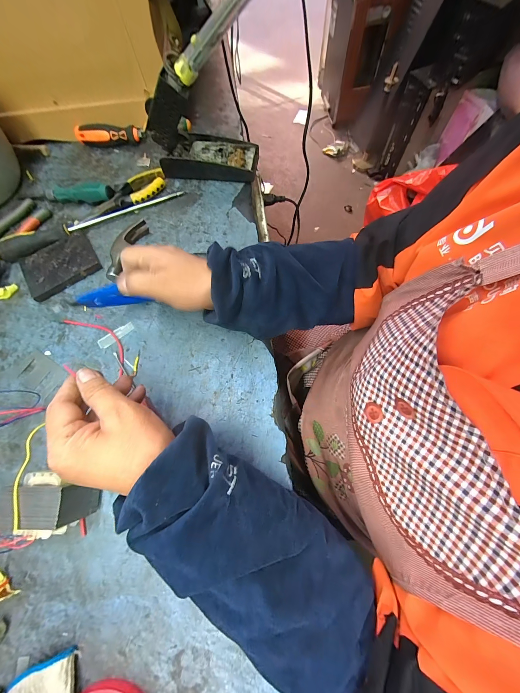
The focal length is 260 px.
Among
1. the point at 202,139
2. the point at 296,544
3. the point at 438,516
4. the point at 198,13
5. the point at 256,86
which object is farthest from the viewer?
the point at 256,86

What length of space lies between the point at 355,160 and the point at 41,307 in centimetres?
189.4

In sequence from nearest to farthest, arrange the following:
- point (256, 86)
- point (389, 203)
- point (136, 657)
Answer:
point (136, 657) → point (389, 203) → point (256, 86)

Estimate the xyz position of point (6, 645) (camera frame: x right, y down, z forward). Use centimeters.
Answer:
(-25.6, 30.1, 26.7)

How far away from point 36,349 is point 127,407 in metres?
0.259

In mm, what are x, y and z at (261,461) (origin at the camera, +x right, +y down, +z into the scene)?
(1, 136, 314)

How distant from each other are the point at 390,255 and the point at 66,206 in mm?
528

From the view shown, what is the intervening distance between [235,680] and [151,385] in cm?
30.6

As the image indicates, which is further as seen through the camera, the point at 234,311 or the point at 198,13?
the point at 198,13

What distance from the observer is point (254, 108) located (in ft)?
6.279

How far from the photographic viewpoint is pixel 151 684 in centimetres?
25.2

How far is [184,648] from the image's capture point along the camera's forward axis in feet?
0.854

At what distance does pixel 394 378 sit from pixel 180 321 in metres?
0.286

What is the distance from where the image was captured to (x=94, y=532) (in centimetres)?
29.5

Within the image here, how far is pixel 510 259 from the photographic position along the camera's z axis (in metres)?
0.171

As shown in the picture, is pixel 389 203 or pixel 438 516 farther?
pixel 389 203

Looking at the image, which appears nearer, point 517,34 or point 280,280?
point 280,280

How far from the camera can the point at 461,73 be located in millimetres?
1165

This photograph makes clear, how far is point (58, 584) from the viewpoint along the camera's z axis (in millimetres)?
282

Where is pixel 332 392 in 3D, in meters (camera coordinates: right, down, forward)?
(0.099, 0.062, 0.358)

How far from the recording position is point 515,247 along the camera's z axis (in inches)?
6.65

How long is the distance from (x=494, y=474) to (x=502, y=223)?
15.7 centimetres

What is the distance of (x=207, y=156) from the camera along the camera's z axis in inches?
18.85
